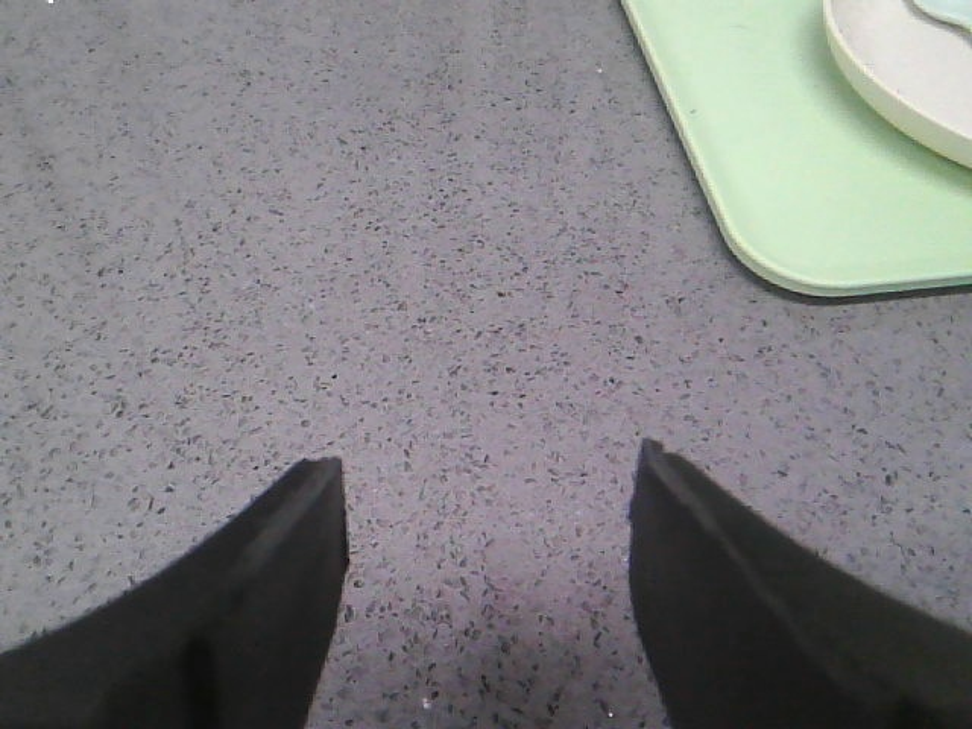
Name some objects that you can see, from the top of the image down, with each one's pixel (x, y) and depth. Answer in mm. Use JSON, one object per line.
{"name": "white plate", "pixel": [912, 67], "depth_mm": 361}
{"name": "light green cutting board", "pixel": [804, 181], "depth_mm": 315}

